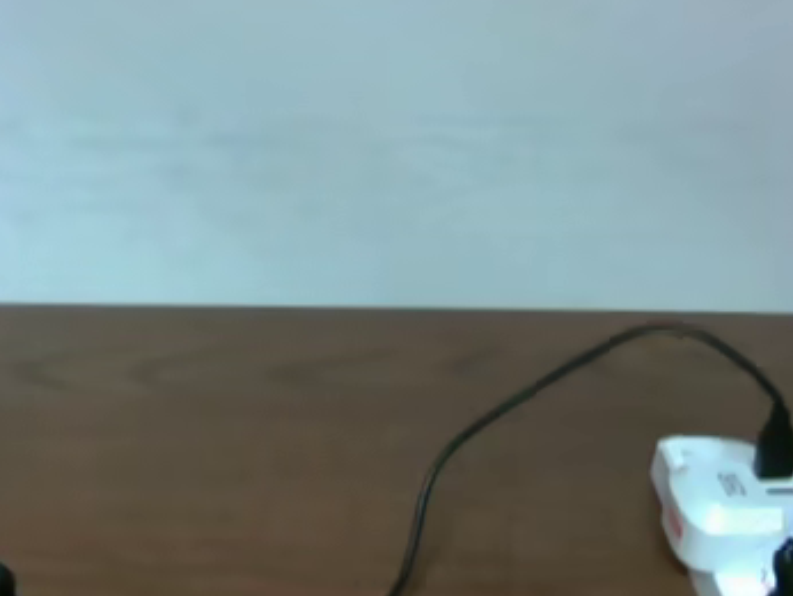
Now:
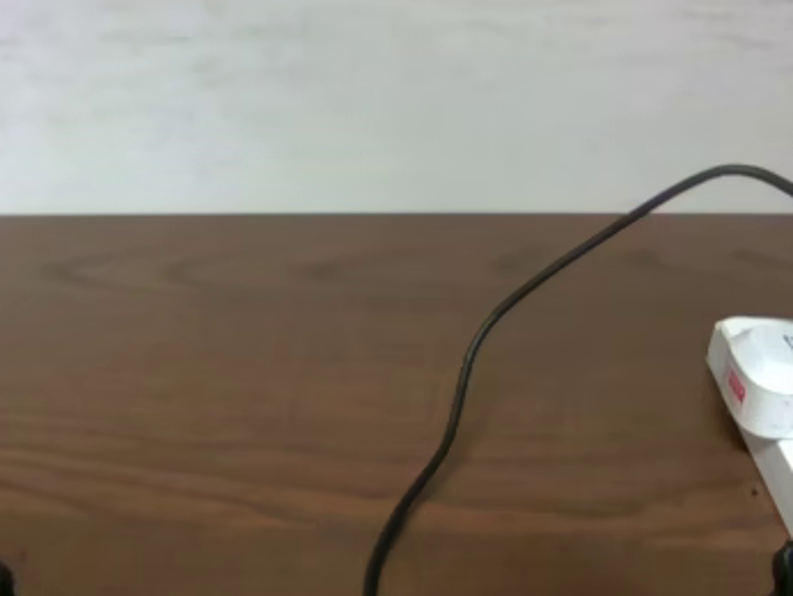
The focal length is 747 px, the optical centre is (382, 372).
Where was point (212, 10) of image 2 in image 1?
[180, 119]
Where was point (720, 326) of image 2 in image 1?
[662, 448]
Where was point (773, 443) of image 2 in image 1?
[709, 575]
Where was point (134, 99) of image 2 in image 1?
[103, 199]
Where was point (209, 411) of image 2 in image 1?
[175, 530]
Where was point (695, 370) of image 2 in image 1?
[640, 482]
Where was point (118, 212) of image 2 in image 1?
[85, 302]
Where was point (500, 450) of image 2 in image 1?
[457, 574]
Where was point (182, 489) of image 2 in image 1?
out of view
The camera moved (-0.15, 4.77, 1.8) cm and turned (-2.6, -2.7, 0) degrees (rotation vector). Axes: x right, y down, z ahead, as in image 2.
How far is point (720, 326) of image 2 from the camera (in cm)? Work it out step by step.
Match in image 1: (662, 448)
Lens distortion: small
Corrected for the turn = (662, 448) rotated by (2.6, 2.7, 0) degrees = (702, 415)
Disparity in y = 415 - 326 = 89 px
Pixels from centre = 415 - 372 = 43 px
Depth = (focal length * move down - pixels from centre * move ahead) / disparity = (747 * 4.77 - 43 * 1.8) / 89 = (3563.19 - 77.4) / 89 = 3485.79 / 89 = 39.2 cm
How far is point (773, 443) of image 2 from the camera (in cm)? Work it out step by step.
Match in image 1: (709, 575)
Lens distortion: small
Corrected for the turn = (709, 575) rotated by (2.6, 2.7, 0) degrees = (748, 543)
Disparity in y = 543 - 443 = 100 px
Pixels from centre = 543 - 372 = 171 px
Depth = (focal length * move down - pixels from centre * move ahead) / disparity = (747 * 4.77 - 171 * 1.8) / 100 = (3563.19 - 307.8) / 100 = 3255.39 / 100 = 32.6 cm
